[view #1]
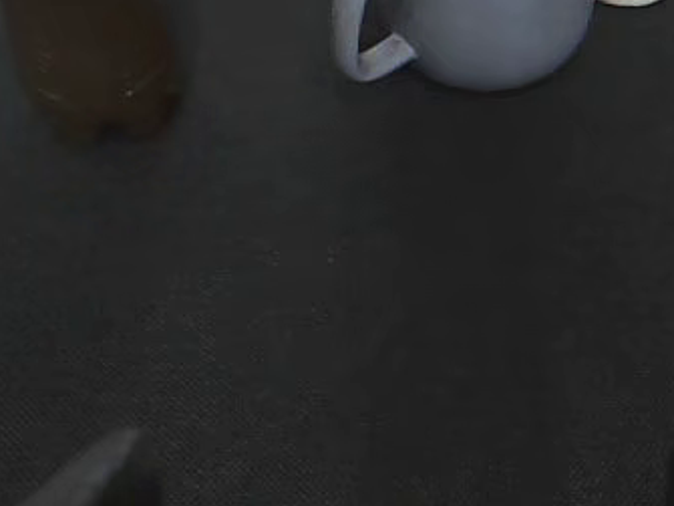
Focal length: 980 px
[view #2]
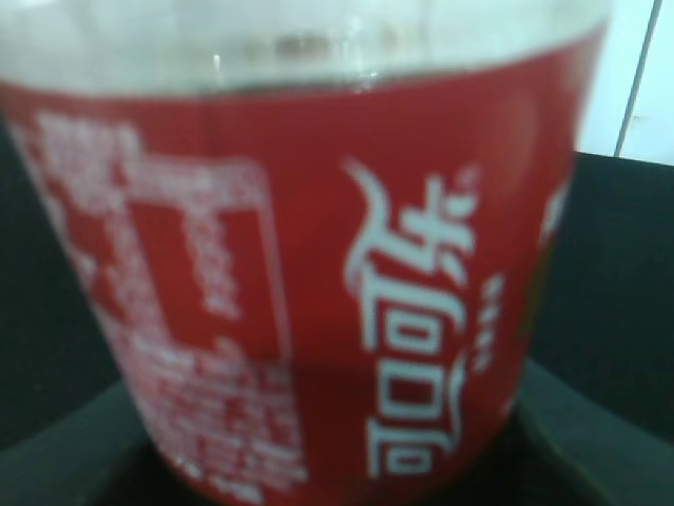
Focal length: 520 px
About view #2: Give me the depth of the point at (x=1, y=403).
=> The point at (x=1, y=403) sits about 188 mm away.
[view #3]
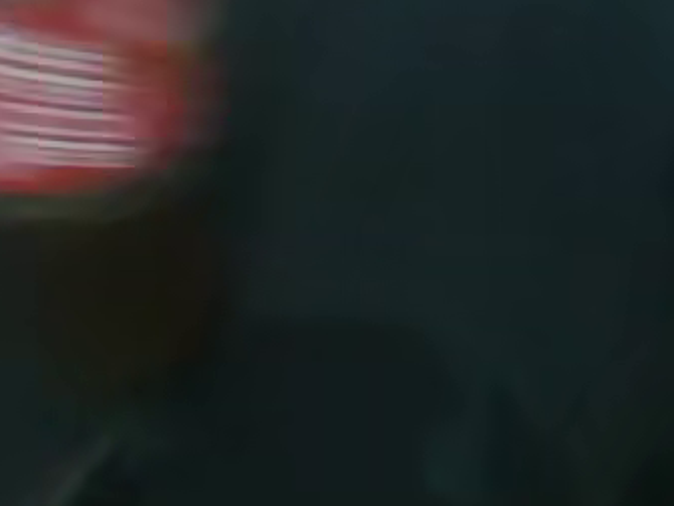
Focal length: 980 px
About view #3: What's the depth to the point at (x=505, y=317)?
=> Around 284 mm.
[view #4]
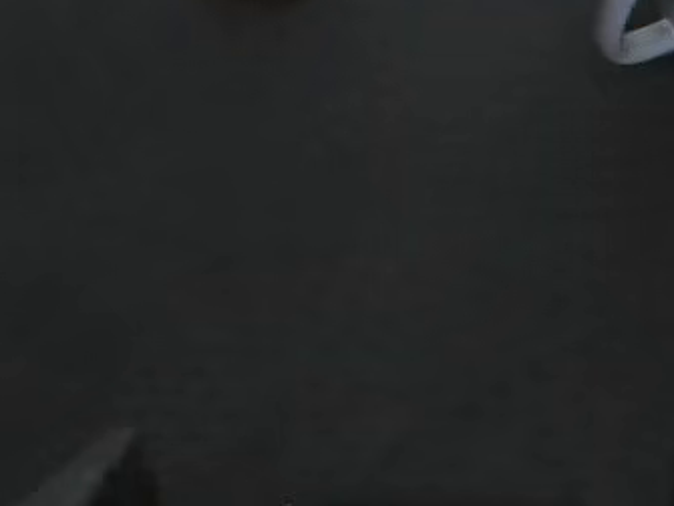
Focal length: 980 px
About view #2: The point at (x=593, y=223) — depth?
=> 239 mm.
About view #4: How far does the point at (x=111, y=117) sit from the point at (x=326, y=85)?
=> ~80 mm
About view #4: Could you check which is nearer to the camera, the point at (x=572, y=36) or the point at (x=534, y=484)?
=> The point at (x=534, y=484), it seems.
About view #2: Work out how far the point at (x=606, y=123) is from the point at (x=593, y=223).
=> About 99 mm, straight-line.
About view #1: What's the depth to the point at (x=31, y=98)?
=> Its depth is about 409 mm.
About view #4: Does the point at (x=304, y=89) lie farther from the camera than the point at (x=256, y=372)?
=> Yes.
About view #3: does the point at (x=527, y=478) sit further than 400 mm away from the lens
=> No.
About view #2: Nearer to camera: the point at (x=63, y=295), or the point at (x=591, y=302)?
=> the point at (x=591, y=302)
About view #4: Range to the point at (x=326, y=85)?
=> 376 mm or so.
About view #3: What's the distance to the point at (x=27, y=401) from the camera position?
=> That's 270 mm.
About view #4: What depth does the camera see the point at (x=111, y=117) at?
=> It's roughly 376 mm from the lens.
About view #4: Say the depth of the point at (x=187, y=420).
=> Maybe 304 mm.
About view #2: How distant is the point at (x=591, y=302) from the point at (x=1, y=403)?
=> My estimate is 221 mm.
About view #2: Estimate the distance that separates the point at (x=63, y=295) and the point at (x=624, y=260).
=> About 242 mm, straight-line.
